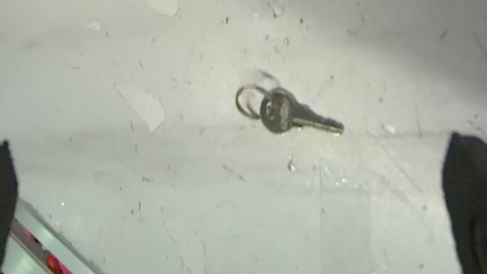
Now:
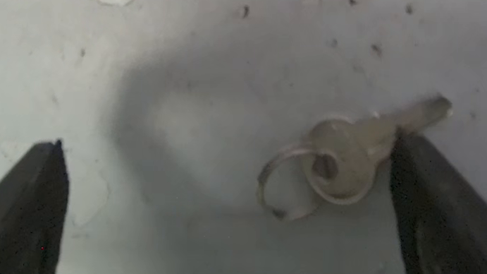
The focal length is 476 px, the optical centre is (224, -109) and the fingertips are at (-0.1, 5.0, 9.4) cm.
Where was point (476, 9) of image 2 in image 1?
[332, 21]
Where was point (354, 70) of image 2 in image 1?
[276, 52]
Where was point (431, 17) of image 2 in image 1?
[311, 25]
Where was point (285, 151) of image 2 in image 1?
[245, 91]
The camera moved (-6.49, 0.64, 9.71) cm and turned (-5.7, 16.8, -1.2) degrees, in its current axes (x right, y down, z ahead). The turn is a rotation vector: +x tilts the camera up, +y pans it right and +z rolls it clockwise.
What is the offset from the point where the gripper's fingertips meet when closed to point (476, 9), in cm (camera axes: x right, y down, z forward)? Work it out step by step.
In image 1: (332, 21)
Lens distortion: small
Corrected for the turn = (332, 21) rotated by (5.7, -16.8, 1.2) degrees = (188, -31)
Disparity in x = 188 - 476 = -288 px
Pixels from centre = 188 - 224 = -36 px
Depth = (focal length * move right - pixels from centre * move ahead) / disparity = (476 * (-6.49) - (-36) * 9.71) / (-288) = (-3089.24 - (-349.56)) / (-288) = -2739.68 / (-288) = 9.5 cm
Right of the camera: about 5.1 cm
Down from the camera: about 2.2 cm
From the fingertips = (right, down, depth) - fingertips = (5.1, 2.2, 9.5) - (-0.1, 5.0, 9.4) = (5.2, -2.8, 0.1) cm
Between the fingers? no
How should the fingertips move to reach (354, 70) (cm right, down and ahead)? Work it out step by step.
In image 1: (276, 52)
Lens distortion: small
Corrected for the turn = (276, 52) rotated by (5.7, -16.8, 1.2) degrees = (133, 2)
Disparity in x = 133 - 354 = -221 px
Pixels from centre = 133 - 224 = -91 px
Depth = (focal length * move right - pixels from centre * move ahead) / disparity = (476 * (-6.49) - (-91) * 9.71) / (-221) = (-3089.24 - (-883.61)) / (-221) = -2205.63 / (-221) = 10.0 cm
Right of the camera: about 2.7 cm
Down from the camera: about 3.5 cm
From the fingertips = (right, down, depth) - fingertips = (2.7, 3.5, 10.0) - (-0.1, 5.0, 9.4) = (2.8, -1.5, 0.6) cm
Between the fingers? maybe
